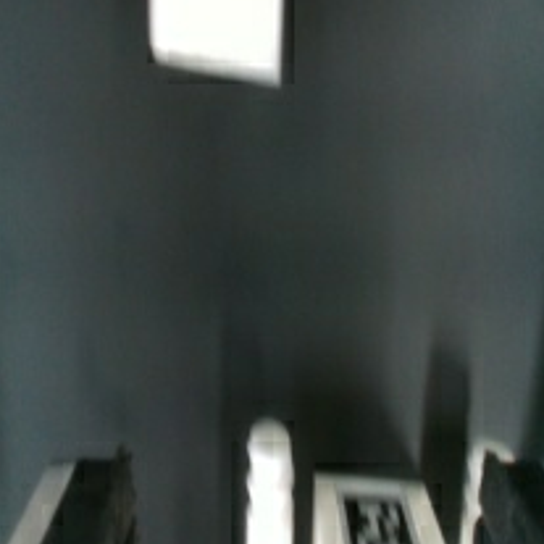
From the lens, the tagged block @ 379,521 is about 14 cm away.
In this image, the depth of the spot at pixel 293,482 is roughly 15 cm.
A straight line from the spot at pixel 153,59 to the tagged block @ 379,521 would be 11 cm long.
